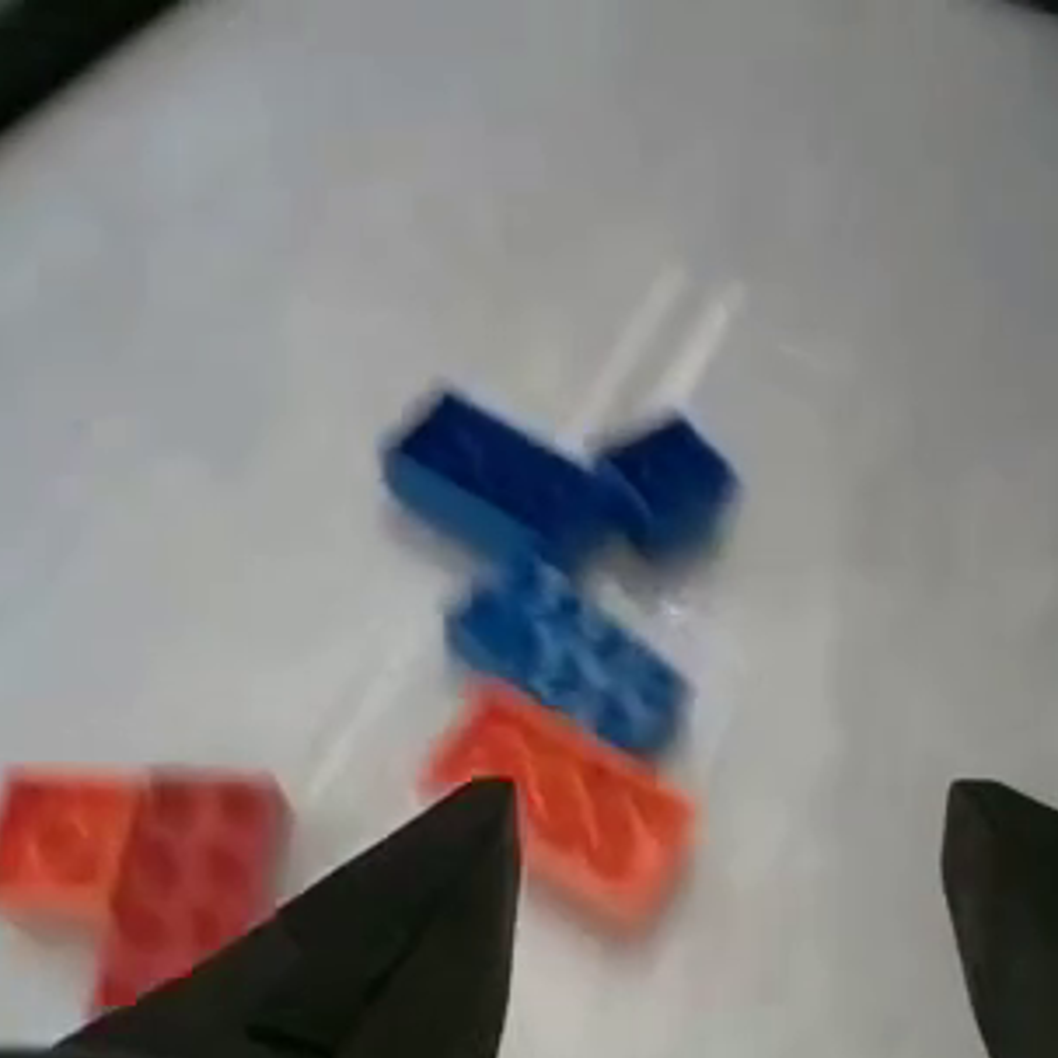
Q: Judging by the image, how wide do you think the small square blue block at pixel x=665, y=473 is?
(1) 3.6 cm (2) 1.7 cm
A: 1
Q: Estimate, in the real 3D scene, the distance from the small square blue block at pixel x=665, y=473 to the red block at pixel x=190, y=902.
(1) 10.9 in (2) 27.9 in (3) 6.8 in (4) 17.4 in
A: 3
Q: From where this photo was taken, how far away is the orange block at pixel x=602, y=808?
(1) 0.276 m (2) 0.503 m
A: 1
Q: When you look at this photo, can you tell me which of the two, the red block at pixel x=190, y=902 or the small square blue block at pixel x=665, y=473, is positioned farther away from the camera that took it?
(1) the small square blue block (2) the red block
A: 1
